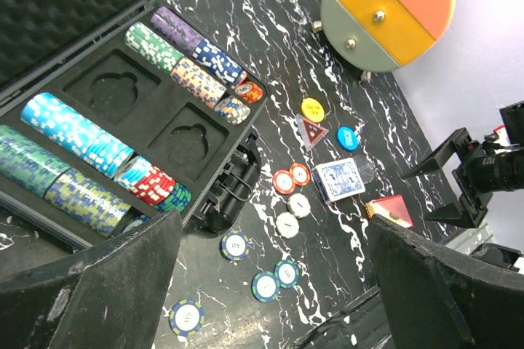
How wide should I open the fingers to get around the blue card deck? Answer: Roughly 0.064 m
Between the yellow button located at (313, 112) and the lid located at (26, 29), which is at greater depth? Answer: The yellow button
